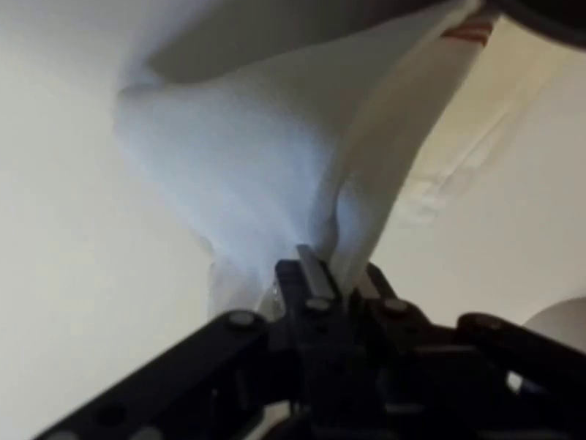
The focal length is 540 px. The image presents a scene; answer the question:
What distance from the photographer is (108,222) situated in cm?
29.5

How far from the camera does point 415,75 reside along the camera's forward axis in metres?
0.190

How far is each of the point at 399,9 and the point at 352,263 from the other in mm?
158

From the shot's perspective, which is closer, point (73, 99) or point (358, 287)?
point (358, 287)

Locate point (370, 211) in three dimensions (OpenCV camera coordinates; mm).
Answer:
(22, -2, 160)

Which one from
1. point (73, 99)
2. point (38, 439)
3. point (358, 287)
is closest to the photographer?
point (38, 439)

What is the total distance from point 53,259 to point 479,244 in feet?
0.867

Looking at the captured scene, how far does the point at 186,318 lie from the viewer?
355 mm

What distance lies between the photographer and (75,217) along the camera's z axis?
287 millimetres

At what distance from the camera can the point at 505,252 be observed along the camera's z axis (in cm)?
36.9

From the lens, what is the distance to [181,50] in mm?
246

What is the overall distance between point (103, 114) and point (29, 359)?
0.611ft

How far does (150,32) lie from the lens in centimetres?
24.1

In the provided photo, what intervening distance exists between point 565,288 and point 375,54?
29.3 centimetres

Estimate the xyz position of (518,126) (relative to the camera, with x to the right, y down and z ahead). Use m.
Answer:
(0.121, -0.051, 0.310)

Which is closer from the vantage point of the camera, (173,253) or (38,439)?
(38,439)

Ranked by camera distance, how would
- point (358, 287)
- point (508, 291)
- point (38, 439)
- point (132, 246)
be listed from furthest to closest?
point (508, 291)
point (132, 246)
point (358, 287)
point (38, 439)

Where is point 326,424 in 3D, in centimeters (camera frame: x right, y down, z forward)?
(0.5, 3.2, 8.6)

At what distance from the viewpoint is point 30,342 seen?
0.331 m

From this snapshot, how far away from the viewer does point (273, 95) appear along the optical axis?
0.184 metres

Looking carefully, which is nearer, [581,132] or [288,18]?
[288,18]

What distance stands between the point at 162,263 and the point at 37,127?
11.1 cm

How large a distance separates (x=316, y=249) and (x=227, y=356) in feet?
0.221
